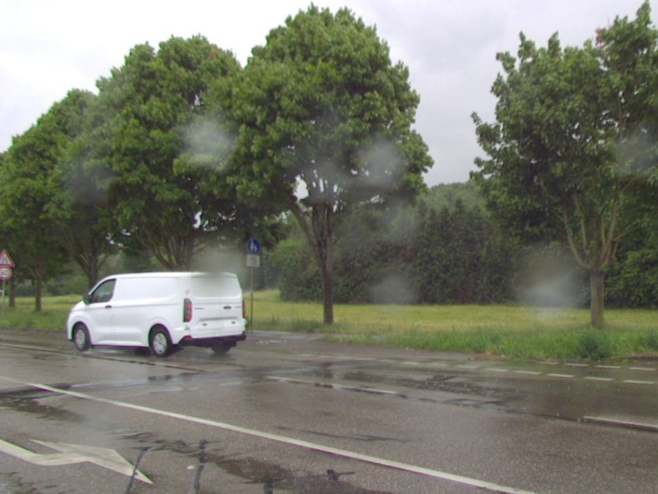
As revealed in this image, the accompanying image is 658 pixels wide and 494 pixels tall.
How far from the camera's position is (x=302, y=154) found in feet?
78.4

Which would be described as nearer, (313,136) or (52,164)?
(313,136)

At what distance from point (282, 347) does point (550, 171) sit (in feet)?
29.2

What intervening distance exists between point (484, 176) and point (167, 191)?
1324 centimetres

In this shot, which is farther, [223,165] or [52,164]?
[52,164]

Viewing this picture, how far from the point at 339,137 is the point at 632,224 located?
925 centimetres

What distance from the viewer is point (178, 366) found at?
15.0 m

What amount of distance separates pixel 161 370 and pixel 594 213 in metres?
12.9

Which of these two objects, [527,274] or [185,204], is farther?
[527,274]

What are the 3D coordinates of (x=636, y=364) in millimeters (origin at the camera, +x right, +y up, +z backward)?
(6437, -2387, -14210)

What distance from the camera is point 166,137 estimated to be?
28.4 meters

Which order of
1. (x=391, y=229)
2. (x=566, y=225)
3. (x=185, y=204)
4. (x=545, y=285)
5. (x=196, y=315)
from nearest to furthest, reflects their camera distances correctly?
(x=196, y=315) < (x=566, y=225) < (x=391, y=229) < (x=185, y=204) < (x=545, y=285)

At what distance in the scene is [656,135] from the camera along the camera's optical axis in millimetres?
20419

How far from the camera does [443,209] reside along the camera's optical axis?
61.1m

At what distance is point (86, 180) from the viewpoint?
102 feet

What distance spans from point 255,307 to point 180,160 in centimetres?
1342

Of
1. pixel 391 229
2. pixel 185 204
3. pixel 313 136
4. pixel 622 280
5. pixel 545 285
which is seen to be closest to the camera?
pixel 313 136

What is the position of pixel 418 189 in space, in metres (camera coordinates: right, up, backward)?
(3.15, 1.94, -24.51)

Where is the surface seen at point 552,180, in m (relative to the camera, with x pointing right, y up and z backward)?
(6.43, 1.86, -20.00)

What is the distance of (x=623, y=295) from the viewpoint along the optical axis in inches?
1795

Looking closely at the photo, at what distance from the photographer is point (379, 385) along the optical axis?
36.5 ft

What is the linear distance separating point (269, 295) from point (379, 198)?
26.0 ft

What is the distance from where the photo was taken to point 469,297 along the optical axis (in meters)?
55.7
